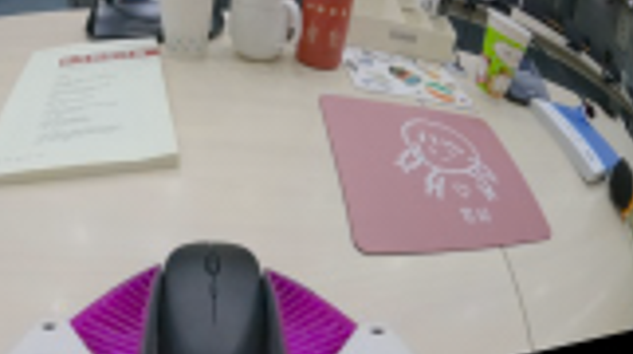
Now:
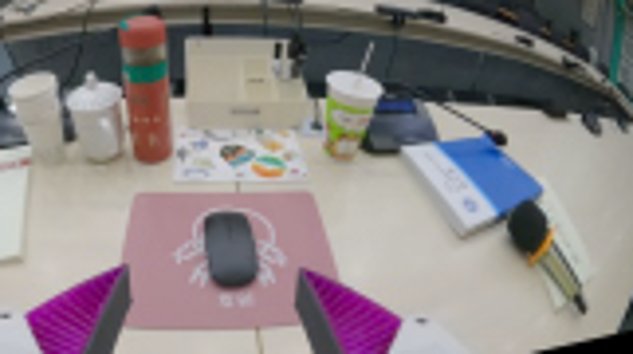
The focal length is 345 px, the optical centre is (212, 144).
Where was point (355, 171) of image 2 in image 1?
[505, 111]
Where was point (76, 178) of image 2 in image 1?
[230, 75]
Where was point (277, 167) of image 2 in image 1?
[447, 93]
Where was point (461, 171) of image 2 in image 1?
[575, 129]
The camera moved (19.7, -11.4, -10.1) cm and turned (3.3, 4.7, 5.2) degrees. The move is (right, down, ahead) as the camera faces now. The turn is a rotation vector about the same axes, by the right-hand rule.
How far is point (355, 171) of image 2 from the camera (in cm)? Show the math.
Same point in image 1: (505, 111)
Lens distortion: too large to triangulate
Estimated depth ≈ 53.7 cm
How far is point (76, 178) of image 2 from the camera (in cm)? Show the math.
Same point in image 1: (230, 75)
Lens distortion: too large to triangulate
Estimated depth ≈ 51.5 cm
